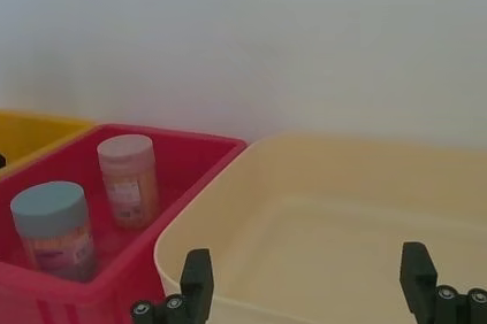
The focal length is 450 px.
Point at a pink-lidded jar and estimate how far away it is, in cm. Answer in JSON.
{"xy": [127, 156], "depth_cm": 39.9}
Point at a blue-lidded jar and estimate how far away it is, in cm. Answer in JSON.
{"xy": [50, 210], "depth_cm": 31.3}
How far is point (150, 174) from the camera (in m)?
0.422
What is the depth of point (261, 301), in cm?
35.5
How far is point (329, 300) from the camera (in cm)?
35.5
